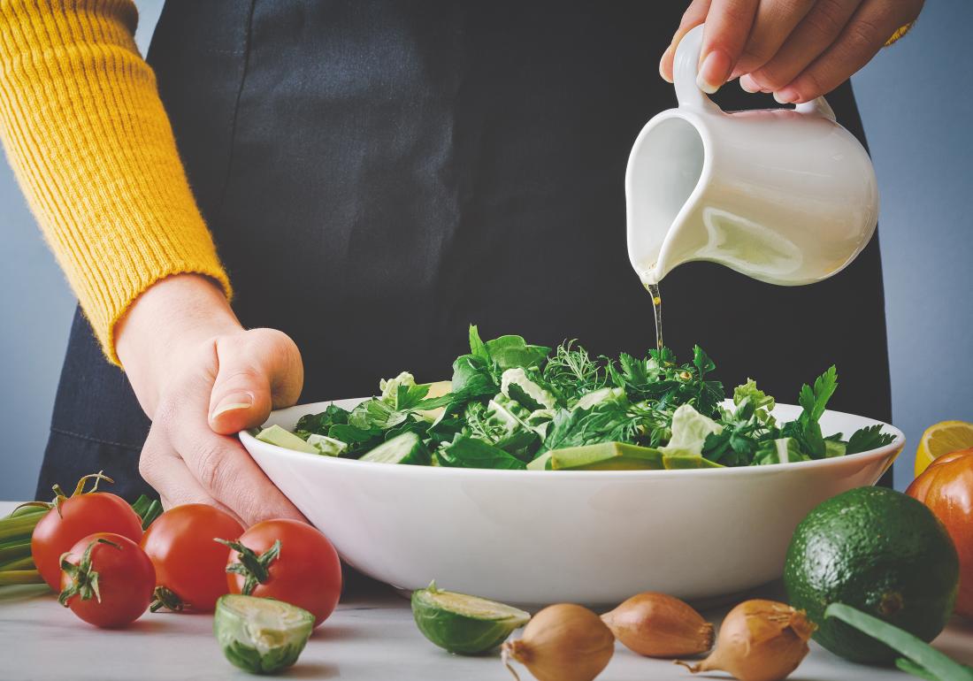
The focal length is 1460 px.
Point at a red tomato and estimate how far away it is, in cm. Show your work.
Pixel: (288, 567)
Opposite edges: (233, 546), (340, 587)
Span in the image = √((340 - 233)² + (587 - 546)²) = 115 px
Real span ≈ 4.5 cm
Distance from the camera = focal length × real span / span in the image = 1460 × 4.5 / 115 = 57.1 cm
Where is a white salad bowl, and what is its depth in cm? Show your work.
Pixel: (565, 522)
Opposite edges: (298, 507), (872, 483)
Span in the image = √((872 - 298)² + (507 - 483)²) = 575 px
Real span ≈ 22.7 cm
Distance from the camera = focal length × real span / span in the image = 1460 × 22.7 / 575 = 57.6 cm
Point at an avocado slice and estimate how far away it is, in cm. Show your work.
Pixel: (606, 457)
Opposite edges: (551, 458), (662, 457)
Span in the image = √((662 - 551)² + (458 - 457)²) = 111 px
Real span ≈ 4.4 cm
Distance from the camera = focal length × real span / span in the image = 1460 × 4.4 / 111 = 57.9 cm
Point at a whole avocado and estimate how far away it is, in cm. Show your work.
Pixel: (872, 570)
Opposite edges: (788, 555), (957, 583)
Span in the image = √((957 - 788)² + (583 - 555)²) = 171 px
Real span ≈ 6.1 cm
Distance from the camera = focal length × real span / span in the image = 1460 × 6.1 / 171 = 52.1 cm
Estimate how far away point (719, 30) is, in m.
0.705
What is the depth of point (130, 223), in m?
0.837
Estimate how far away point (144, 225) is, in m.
0.838
